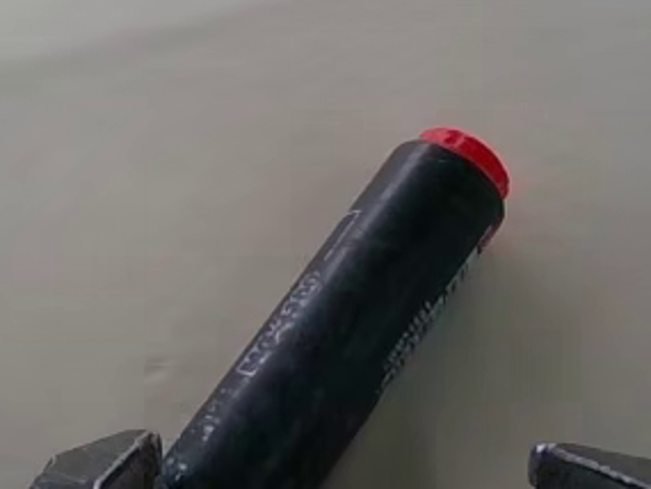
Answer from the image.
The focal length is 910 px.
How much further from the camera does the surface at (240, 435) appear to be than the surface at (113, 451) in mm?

24 millimeters

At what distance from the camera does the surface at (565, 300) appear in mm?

122 millimeters

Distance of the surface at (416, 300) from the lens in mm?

116 millimeters

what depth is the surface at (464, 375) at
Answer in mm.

119 millimeters

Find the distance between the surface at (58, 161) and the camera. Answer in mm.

129 millimeters

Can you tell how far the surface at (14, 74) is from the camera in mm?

136 millimeters

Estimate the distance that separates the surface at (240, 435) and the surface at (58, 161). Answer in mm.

51 millimeters

